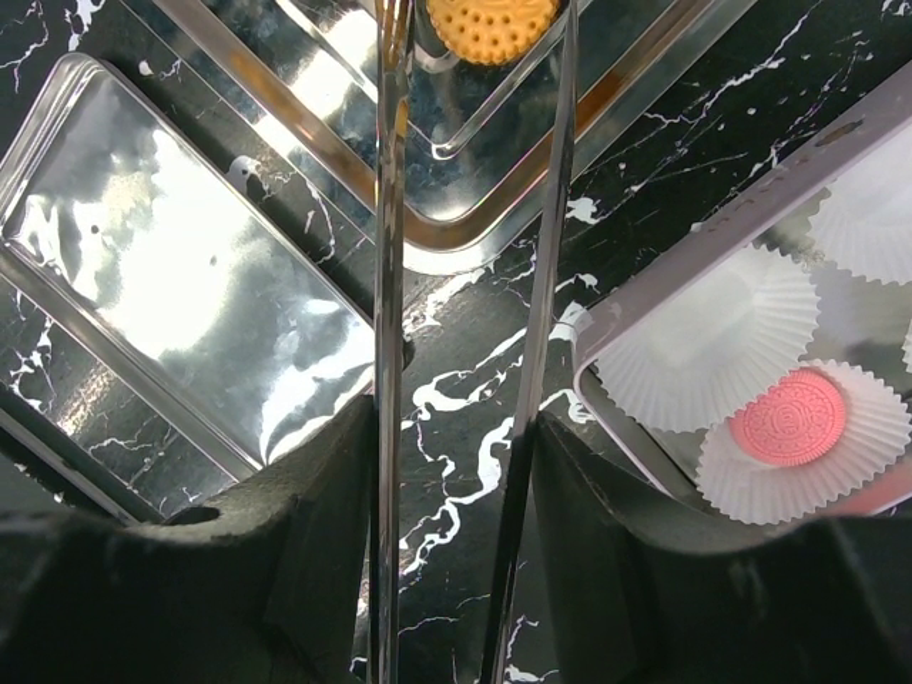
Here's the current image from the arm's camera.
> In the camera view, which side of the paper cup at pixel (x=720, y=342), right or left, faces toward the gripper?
left
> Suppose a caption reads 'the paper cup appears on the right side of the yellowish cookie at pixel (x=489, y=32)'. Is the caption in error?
no
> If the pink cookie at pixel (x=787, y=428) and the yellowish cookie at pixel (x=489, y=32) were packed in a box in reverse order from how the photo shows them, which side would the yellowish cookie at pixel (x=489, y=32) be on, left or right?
right
